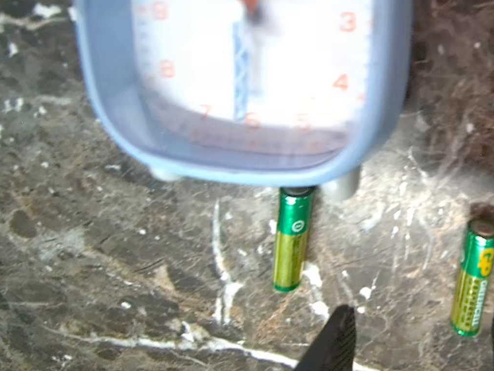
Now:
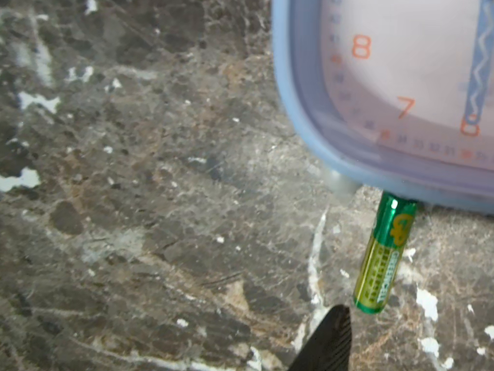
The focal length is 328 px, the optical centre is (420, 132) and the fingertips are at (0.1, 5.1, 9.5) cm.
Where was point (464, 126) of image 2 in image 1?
[247, 122]
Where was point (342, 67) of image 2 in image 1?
[156, 85]
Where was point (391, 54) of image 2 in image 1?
[188, 72]
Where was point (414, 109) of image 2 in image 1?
[212, 112]
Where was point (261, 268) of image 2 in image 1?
[178, 253]
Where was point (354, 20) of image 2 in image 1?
[159, 49]
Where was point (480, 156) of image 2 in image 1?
[263, 144]
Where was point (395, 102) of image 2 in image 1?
[198, 108]
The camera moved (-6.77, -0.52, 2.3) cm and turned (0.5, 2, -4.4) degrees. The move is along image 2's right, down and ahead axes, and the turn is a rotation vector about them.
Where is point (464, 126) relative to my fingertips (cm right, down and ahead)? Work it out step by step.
Match in image 1: (247, 122)
Lens distortion: small
Corrected for the turn = (247, 122) rotated by (-0.5, -2, 4.4) degrees = (233, 111)
Shift in x = 233 - 464 = -231 px
Pixels from centre = 233 - 420 = -187 px
Depth = (focal length · move right - pixels from centre · move ahead) / shift = (328 · (-6.77) - (-187) · 2.3) / (-231) = (-2220.56 - (-430.1)) / (-231) = -1790.46 / (-231) = 7.8 cm
Right of the camera = (x - centre x) · depth / focal length = (464 - 420) · 7.8 / 328 = 1.0 cm
Down from the camera = (y - centre y) · depth / focal length = (126 - 132) · 7.8 / 328 = -0.1 cm
Offset = (right, down, depth) - fingertips = (1.0, -0.1, 7.8) - (0.1, 5.1, 9.5) = (0.9, -5.2, -1.7) cm
Between the fingers? no
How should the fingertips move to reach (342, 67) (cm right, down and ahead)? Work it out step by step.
Match in image 1: (156, 85)
Lens distortion: small
Corrected for the turn = (156, 85) rotated by (-0.5, -2, 4.4) degrees = (141, 65)
Shift in x = 141 - 342 = -201 px
Pixels from centre = 141 - 420 = -279 px
Depth = (focal length · move right - pixels from centre · move ahead) / shift = (328 · (-6.77) - (-279) · 2.3) / (-201) = (-2220.56 - (-641.7)) / (-201) = -1578.86 / (-201) = 7.9 cm
Right of the camera = (x - centre x) · depth / focal length = (342 - 420) · 7.9 / 328 = -1.9 cm
Down from the camera = (y - centre y) · depth / focal length = (67 - 132) · 7.9 / 328 = -1.6 cm
Offset = (right, down, depth) - fingertips = (-1.9, -1.6, 7.9) - (0.1, 5.1, 9.5) = (-2.0, -6.7, -1.6) cm
Between the fingers? no
